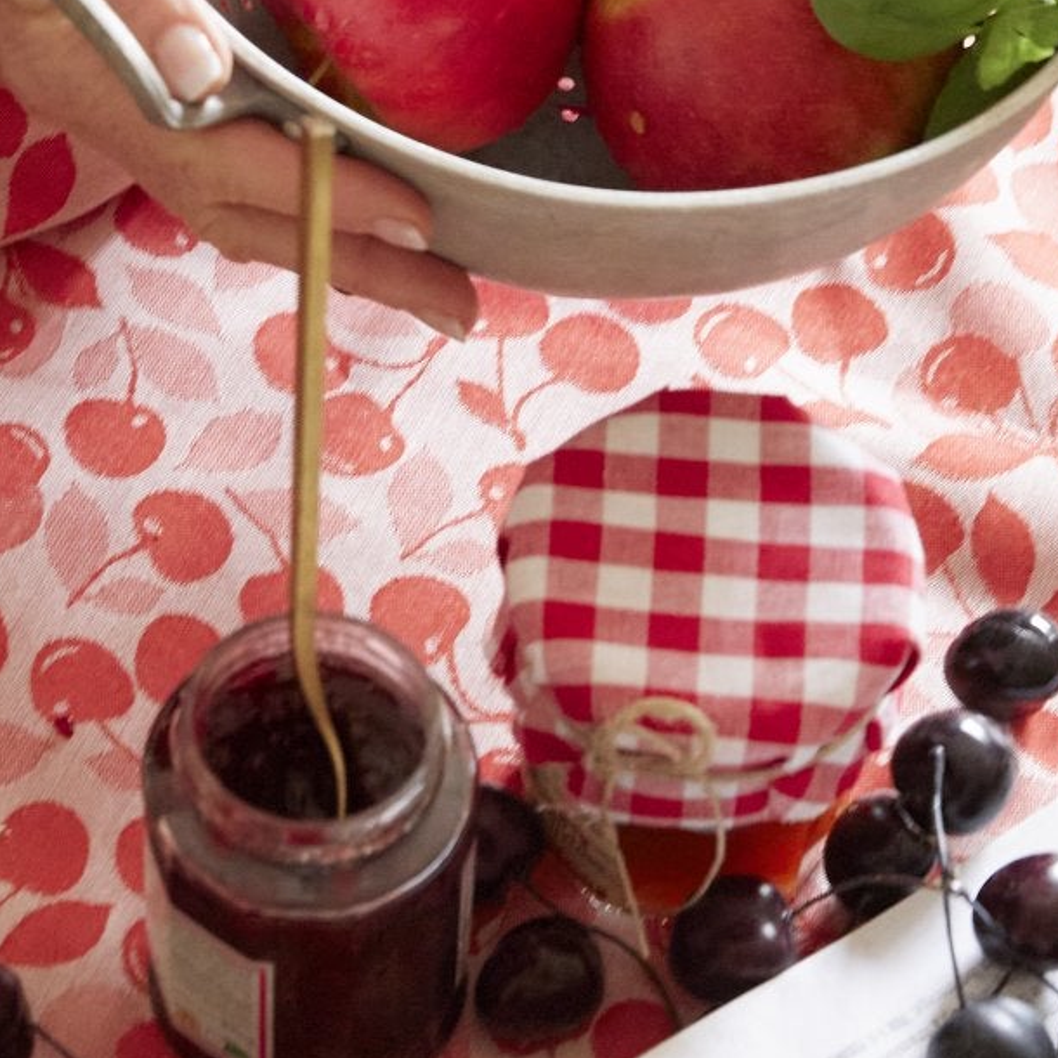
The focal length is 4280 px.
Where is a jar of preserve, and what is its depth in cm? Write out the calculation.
Location: (701, 637)
Edges: (646, 909), (751, 391)
Size in pixels = sqrt((751 - 646)**2 + (909 - 391)**2) = 529 px
Real size ~ 10.8 cm
Depth = focal length * real size / size in pixels = 4280 * 10.8 / 529 = 87.4 cm
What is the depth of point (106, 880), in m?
0.911
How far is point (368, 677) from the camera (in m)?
0.847
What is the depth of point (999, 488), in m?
0.954
